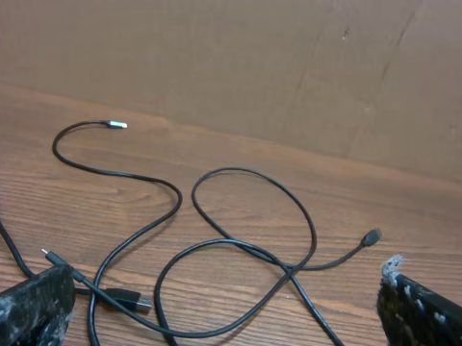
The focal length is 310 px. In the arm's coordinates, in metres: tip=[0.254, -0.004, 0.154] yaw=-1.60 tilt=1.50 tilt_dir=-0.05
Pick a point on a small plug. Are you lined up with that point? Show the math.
Small plug: at (372, 236)
Going straight down, the gripper lands: below the image
Offset right in the image ≈ 0.234 m
Offset up in the image ≈ 0.251 m
Image right, in the arm's axes = (cos(yaw), sin(yaw)) = (cos(-1.60), sin(-1.60)) = (-0.029, -1.000)
Image up, in the arm's axes = (-sin(yaw), cos(yaw)) = (1.000, -0.029)
Move = offset right × image right + offset up × image up = 0.234 × (-0.029, -1.000) + 0.251 × (1.000, -0.029) = (0.244, -0.241) m
New position = tip + move = (0.254, -0.004) + (0.244, -0.241) = (0.498, -0.245) m
Length of the move = √(0.244² + (-0.241)²) = 0.343 m
Lined up (within 0.02 m)? 0.343 ≥ 0.02, so no
